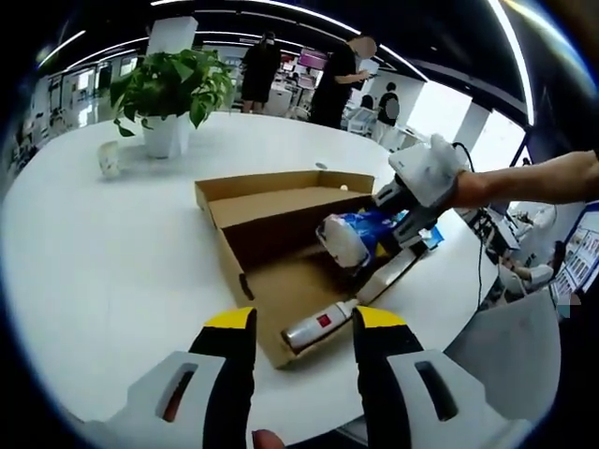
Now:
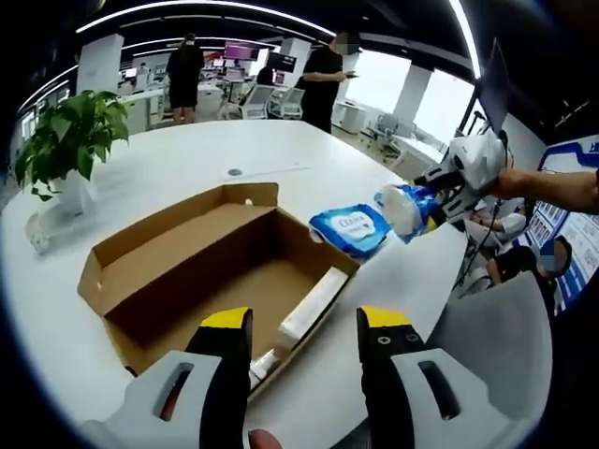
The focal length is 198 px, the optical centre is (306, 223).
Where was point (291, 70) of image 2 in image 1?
[360, 88]
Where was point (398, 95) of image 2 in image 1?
[456, 131]
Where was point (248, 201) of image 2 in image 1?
[344, 187]
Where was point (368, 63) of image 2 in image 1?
[431, 93]
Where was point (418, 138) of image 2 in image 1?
hidden
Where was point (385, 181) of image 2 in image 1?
hidden
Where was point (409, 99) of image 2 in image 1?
[466, 137]
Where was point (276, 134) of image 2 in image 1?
[350, 143]
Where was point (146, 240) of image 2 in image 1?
[247, 193]
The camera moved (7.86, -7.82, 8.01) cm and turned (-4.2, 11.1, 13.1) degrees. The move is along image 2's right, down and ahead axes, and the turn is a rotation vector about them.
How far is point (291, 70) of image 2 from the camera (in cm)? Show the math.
In image 1: (360, 88)
Lens distortion: too large to triangulate
Estimated depth ≈ 308.4 cm
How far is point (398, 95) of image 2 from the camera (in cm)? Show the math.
In image 1: (456, 131)
Lens distortion: too large to triangulate
Estimated depth ≈ 395.6 cm
